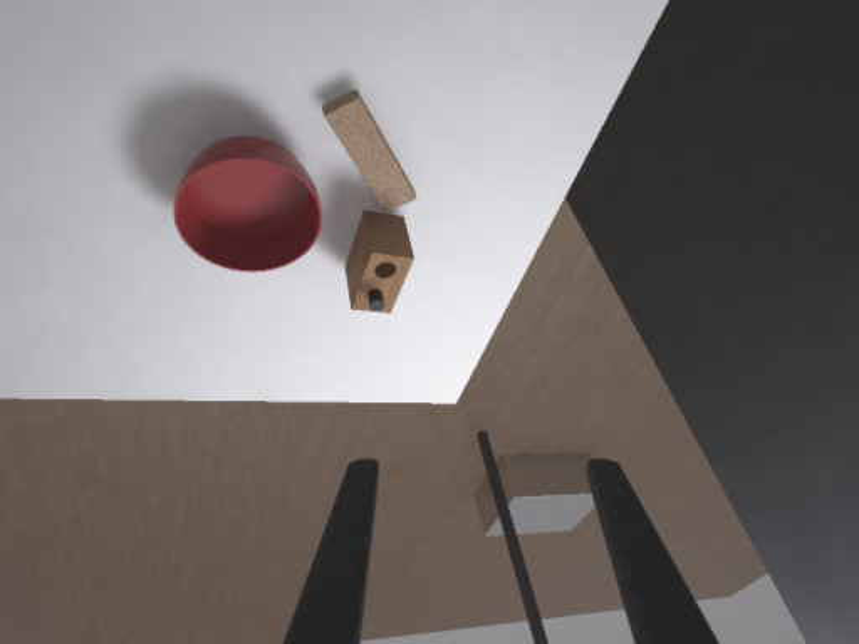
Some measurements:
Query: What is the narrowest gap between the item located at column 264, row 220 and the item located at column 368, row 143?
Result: 1.3 inches
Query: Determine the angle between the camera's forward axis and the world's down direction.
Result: 50 degrees
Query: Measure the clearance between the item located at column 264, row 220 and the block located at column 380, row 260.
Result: 1.6 inches
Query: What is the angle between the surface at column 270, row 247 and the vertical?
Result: 11 degrees
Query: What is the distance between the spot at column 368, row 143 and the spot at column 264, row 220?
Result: 4.4 inches
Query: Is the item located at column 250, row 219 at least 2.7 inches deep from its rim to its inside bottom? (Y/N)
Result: N
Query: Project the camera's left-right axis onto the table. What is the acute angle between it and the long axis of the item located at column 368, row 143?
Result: 67 degrees
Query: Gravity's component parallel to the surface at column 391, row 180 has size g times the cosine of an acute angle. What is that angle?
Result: 89 degrees
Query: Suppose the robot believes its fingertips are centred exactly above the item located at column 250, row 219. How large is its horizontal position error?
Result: 7.4 inches
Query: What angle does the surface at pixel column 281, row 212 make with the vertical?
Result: 90 degrees
